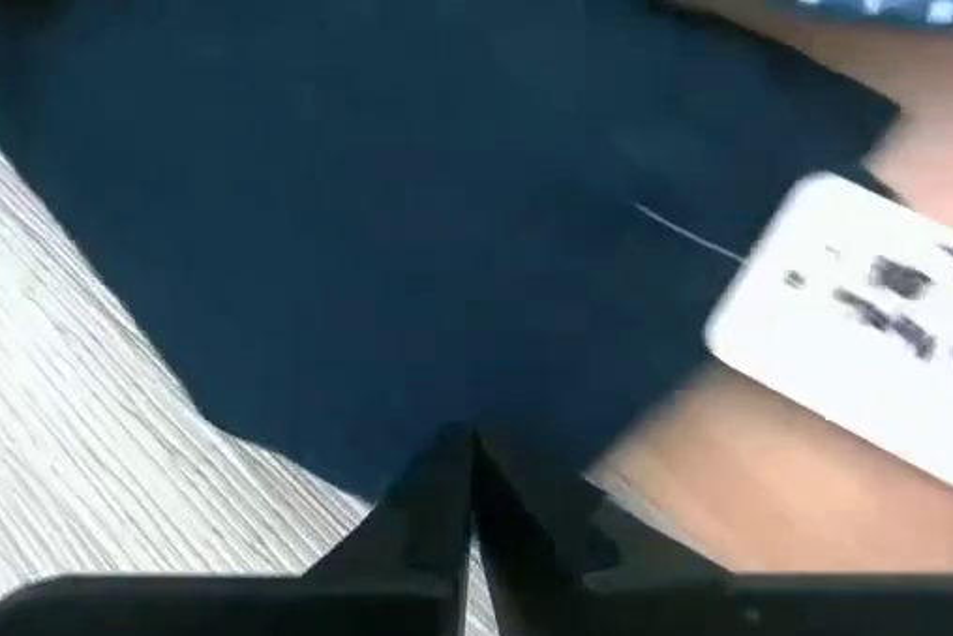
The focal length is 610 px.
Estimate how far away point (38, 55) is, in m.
0.190
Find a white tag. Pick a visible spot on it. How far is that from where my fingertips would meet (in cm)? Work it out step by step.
Where the fingertips would meet: at (468, 445), depth ≈ 10.9 cm
White tag: at (858, 319), depth ≈ 10.7 cm
Forward = object depth − fingertip depth = 10.7 − 10.9 = -0.2 cm
Right of the fingertips ≈ 6.9 cm
Down from the fingertips ≈ -2.2 cm
Straight-line distance = √(forward² + right² + down²) = √((-0.2)² + 6.9² + (-2.2)²) = 7.2 cm
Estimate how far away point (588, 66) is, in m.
0.127
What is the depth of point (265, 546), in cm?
15.1
